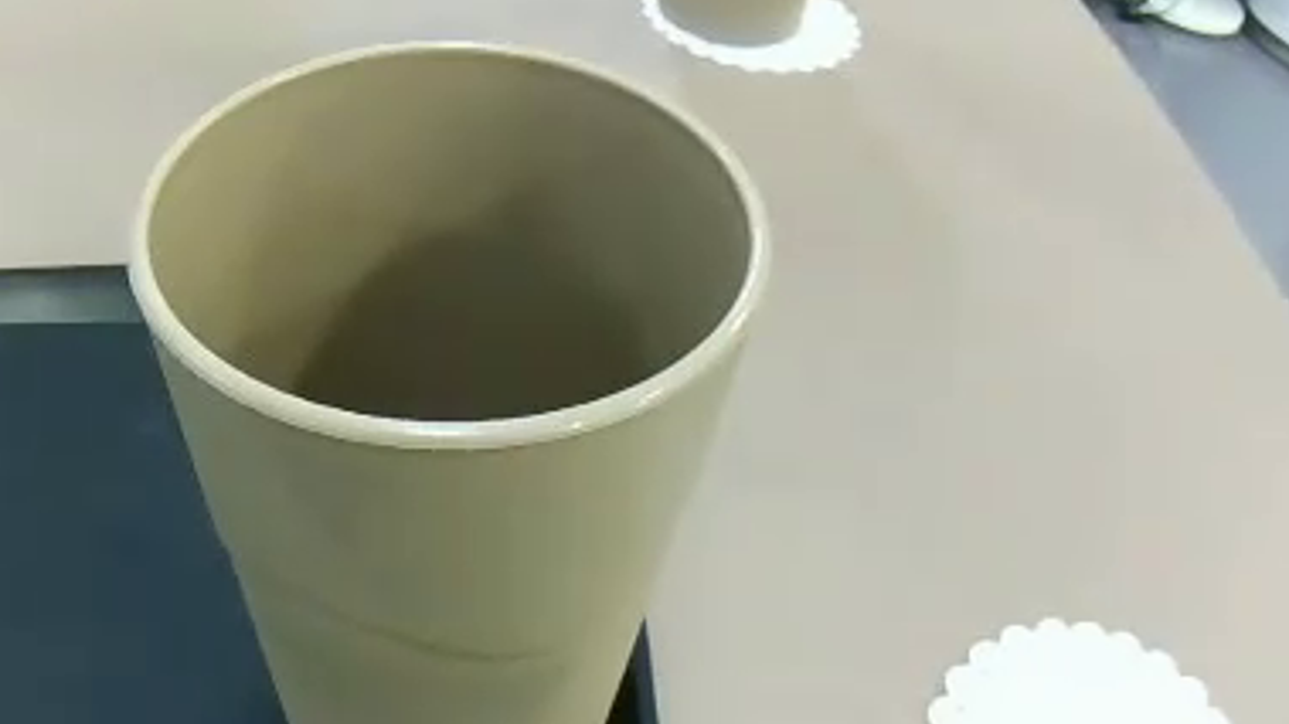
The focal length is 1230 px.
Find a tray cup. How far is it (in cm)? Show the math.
Location: (447, 280)
Edges: (282, 709), (525, 52)
Size in the image = sqrt((525 - 282)^2 + (709 - 52)^2) = 700 px
Real size: about 12.1 cm
Depth = focal length * real size / size in the image = 1230 * 12.1 / 700 = 21.3 cm
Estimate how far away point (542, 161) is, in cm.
19.5
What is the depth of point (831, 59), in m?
0.50
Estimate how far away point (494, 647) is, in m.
0.18
